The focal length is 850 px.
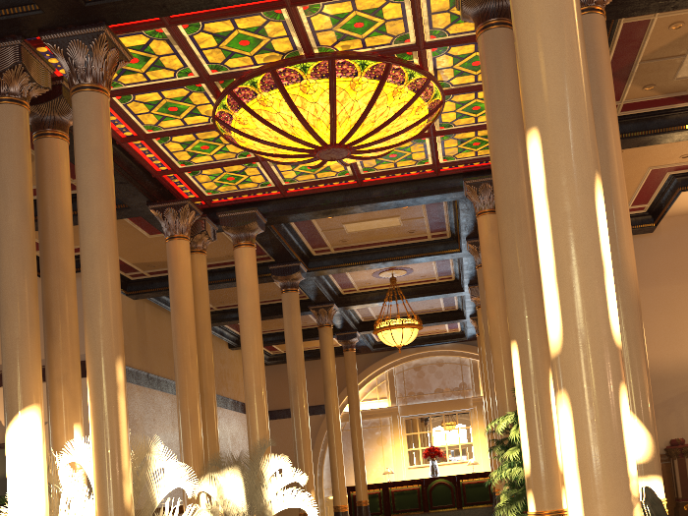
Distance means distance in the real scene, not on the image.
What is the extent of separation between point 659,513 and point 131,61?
7404mm

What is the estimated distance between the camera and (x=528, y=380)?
24.1 ft

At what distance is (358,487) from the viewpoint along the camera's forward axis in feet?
79.0

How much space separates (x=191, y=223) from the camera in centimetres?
1364

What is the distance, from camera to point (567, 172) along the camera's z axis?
13.9 ft

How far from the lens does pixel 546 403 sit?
7273 millimetres

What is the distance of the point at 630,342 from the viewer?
7.28 meters

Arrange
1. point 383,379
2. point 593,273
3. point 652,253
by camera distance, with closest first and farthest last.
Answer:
point 593,273 → point 652,253 → point 383,379

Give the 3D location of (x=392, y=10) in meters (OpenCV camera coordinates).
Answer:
(0.49, -2.54, 9.42)

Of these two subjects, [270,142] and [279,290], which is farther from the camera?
[279,290]

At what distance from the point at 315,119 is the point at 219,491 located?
5.55 m

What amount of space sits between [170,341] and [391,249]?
6.42m

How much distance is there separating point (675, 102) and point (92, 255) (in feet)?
27.5

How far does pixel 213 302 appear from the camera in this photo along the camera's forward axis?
2133 cm

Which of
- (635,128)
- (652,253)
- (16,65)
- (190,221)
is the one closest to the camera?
(16,65)

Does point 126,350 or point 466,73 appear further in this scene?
point 126,350

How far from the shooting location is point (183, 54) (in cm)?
992

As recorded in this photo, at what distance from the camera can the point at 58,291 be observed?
9.15 meters

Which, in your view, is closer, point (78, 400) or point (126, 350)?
point (78, 400)

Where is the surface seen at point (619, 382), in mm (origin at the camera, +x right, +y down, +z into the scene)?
(1326, 588, 3978)

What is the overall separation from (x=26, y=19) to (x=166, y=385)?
12.8 metres

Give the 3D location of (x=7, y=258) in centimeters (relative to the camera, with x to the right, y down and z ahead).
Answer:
(-318, 3, 839)

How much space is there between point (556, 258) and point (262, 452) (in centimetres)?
951
